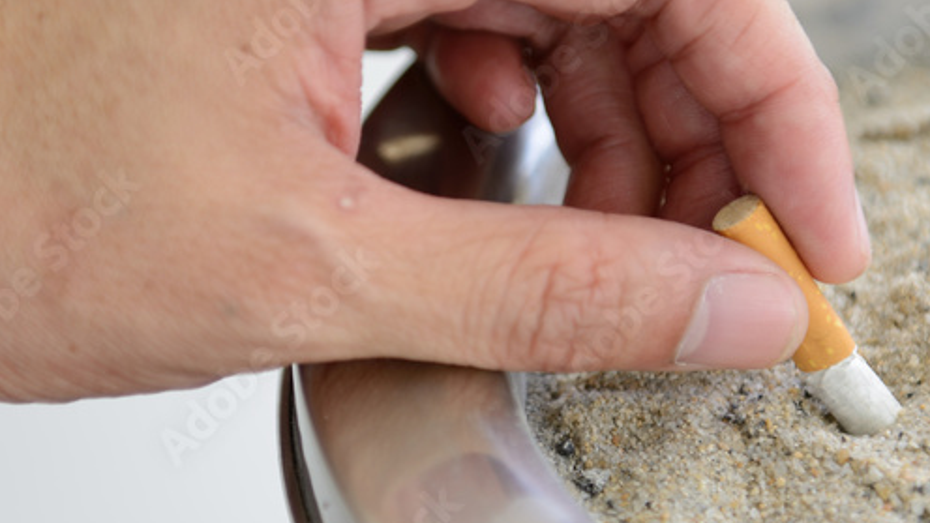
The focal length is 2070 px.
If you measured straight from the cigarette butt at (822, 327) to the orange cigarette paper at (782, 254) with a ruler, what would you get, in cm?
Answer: Going straight from the cigarette butt at (822, 327) to the orange cigarette paper at (782, 254) covers 1.2 centimeters.
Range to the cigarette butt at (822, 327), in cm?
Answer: From where the picture was taken, the cigarette butt at (822, 327) is about 24.6 centimeters away.
